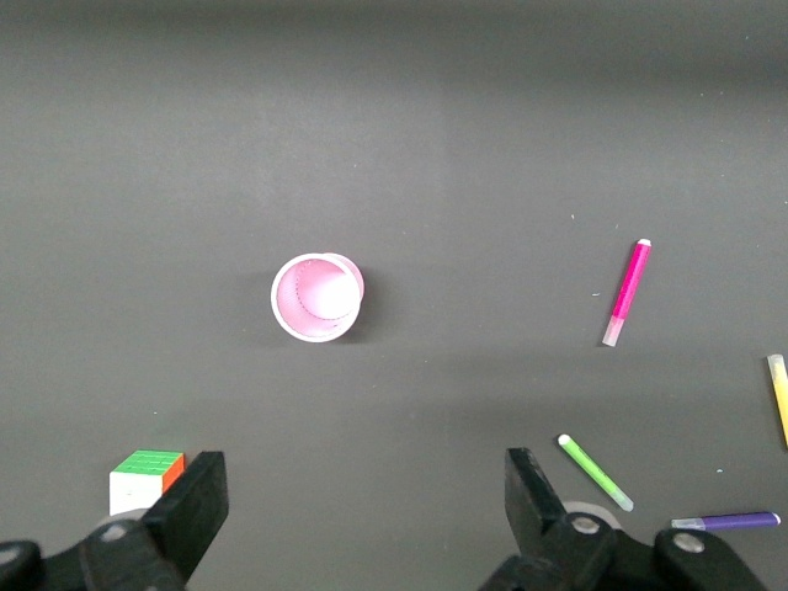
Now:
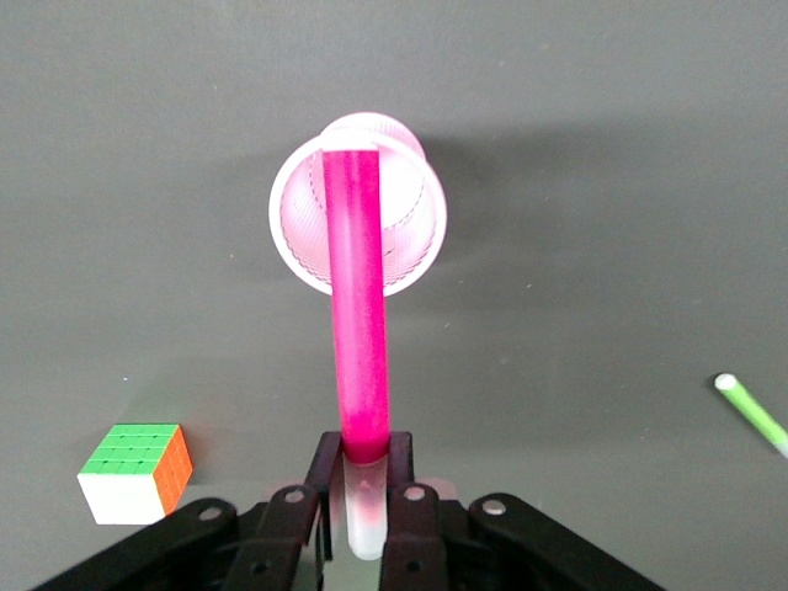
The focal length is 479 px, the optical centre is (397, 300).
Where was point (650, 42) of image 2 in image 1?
[481, 227]
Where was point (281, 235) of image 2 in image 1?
[276, 308]
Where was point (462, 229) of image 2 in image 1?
[383, 322]
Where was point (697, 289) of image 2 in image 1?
[533, 371]
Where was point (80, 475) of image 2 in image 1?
[112, 473]
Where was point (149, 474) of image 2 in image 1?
[159, 476]
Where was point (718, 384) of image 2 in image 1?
[560, 441]
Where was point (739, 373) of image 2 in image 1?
[574, 435]
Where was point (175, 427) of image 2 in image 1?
[180, 454]
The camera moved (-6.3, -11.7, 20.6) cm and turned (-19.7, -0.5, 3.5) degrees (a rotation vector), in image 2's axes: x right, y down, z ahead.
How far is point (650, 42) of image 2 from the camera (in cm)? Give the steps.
Same point in image 1: (481, 227)
Lens distortion: small
Without the rotation = (481, 227) rotated by (19.7, 0.5, -3.5) degrees = (485, 35)
Parallax in x = 485 − 650 = -165 px
Pixels from centre = 485 − 397 = 88 px
Depth = (focal length × move right − pixels from centre × move ahead) ÷ parallax = (479 × (-6.3) − 88 × 20.6) ÷ (-165) = (-3017.7 − 1812.8) ÷ (-165) = -4830.5 ÷ (-165) = 29.3 cm
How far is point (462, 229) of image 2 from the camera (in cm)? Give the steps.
Same point in image 1: (383, 322)
Lens distortion: small
Without the rotation = (383, 322) rotated by (19.7, 0.5, -3.5) degrees = (383, 154)
Parallax in x = 383 − 462 = -79 px
Pixels from centre = 383 − 397 = -14 px
Depth = (focal length × move right − pixels from centre × move ahead) ÷ parallax = (479 × (-6.3) − (-14) × 20.6) ÷ (-79) = (-3017.7 − (-288.4)) ÷ (-79) = -2729.3 ÷ (-79) = 34.5 cm
